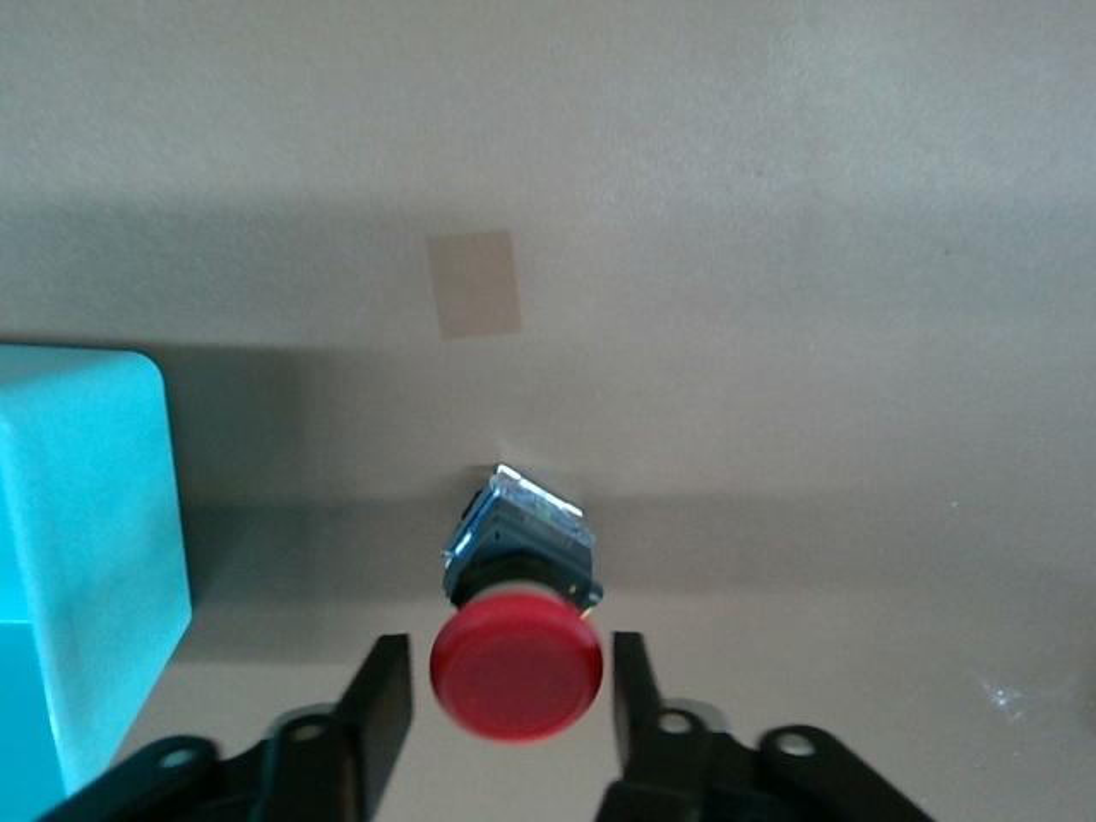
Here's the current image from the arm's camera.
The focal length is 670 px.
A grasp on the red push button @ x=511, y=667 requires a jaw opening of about 3.7 centimeters.
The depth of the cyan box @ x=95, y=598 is 15.6 centimeters.
